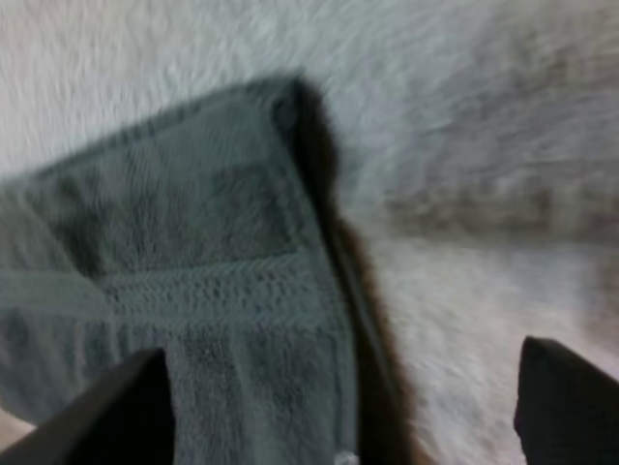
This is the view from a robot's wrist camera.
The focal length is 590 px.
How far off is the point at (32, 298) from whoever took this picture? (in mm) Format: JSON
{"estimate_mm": 250}
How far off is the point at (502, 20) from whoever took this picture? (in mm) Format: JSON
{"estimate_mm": 111}
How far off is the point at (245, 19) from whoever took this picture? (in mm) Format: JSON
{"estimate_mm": 151}
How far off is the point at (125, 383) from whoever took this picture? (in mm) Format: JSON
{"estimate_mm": 78}
